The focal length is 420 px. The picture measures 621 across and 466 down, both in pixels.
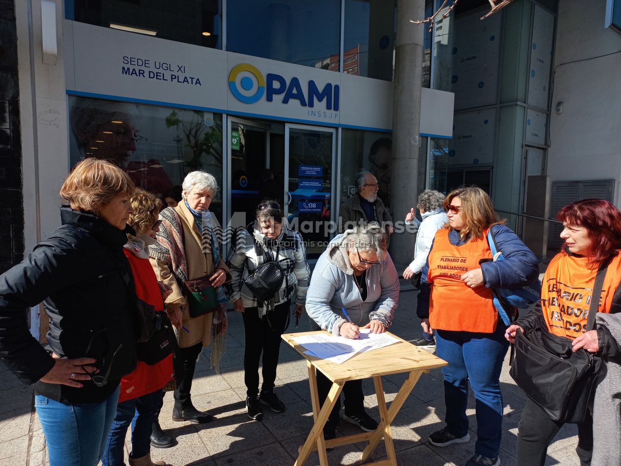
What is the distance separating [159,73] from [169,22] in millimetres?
871

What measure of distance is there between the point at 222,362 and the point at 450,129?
23.3ft

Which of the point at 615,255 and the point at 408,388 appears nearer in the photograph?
the point at 615,255

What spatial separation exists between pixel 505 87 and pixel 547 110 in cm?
172

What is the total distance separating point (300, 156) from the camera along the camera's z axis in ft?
24.3

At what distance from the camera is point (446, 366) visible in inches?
111

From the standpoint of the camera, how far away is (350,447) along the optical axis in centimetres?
284

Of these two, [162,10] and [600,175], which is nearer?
[162,10]

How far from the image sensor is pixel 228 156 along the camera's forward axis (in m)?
6.65

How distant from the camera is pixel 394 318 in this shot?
18.7ft

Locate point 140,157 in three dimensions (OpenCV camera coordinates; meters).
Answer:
(-2.43, -1.09, 5.99)

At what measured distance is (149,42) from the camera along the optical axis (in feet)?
19.2

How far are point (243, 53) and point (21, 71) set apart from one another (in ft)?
10.7

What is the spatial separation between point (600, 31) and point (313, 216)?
360 inches

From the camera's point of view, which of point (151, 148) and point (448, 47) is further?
point (448, 47)

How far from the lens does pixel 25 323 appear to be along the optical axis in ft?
4.97

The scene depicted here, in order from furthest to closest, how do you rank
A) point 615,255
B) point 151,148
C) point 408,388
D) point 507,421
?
point 151,148 → point 507,421 → point 408,388 → point 615,255

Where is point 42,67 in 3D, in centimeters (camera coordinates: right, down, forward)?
(-286, -177, 448)

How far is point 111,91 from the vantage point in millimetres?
5633

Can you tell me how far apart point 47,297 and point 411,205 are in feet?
23.6

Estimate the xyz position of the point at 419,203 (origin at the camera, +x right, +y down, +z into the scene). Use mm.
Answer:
(1248, -338, 4805)

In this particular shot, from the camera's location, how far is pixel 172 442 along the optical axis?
9.20ft

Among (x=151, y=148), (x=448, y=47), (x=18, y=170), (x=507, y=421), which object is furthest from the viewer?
(x=448, y=47)
